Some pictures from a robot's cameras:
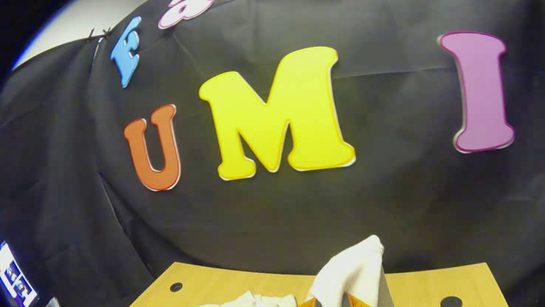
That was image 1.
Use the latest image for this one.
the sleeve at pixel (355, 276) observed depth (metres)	0.124
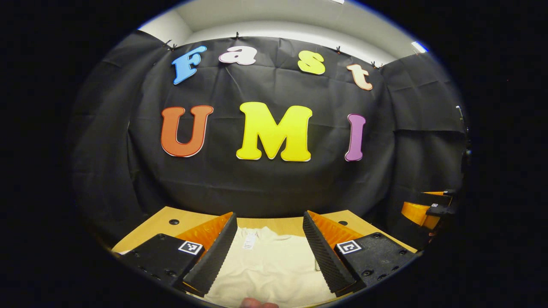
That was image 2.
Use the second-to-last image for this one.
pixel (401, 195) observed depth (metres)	0.474
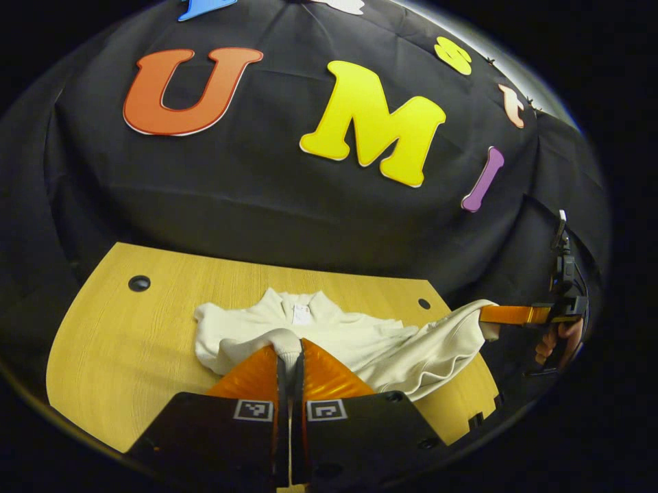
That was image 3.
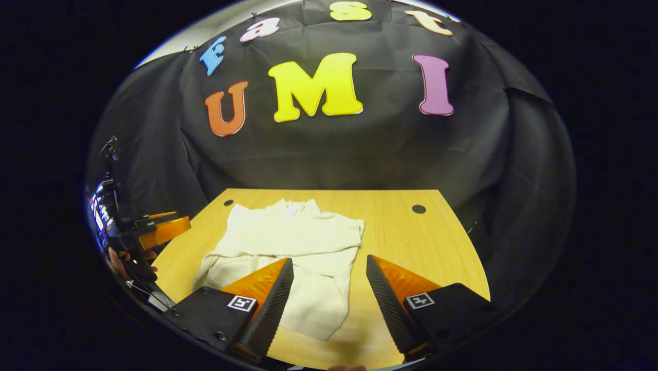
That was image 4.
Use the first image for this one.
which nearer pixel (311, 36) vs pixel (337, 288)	pixel (337, 288)
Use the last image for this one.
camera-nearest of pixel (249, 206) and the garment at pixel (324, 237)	garment at pixel (324, 237)
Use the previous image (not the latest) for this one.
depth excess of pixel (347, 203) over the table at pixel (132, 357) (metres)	0.254
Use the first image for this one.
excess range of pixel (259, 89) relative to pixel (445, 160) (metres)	0.151
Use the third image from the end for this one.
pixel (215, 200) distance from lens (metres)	0.585
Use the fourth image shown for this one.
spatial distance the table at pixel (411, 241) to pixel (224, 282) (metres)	0.540
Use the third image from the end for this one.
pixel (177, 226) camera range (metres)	0.393
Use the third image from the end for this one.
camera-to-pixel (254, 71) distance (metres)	0.568
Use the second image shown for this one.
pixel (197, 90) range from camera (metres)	0.543
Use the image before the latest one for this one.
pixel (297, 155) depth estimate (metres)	0.336
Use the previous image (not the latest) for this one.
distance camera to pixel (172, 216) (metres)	0.333
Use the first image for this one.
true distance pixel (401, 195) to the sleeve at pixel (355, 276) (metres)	0.424
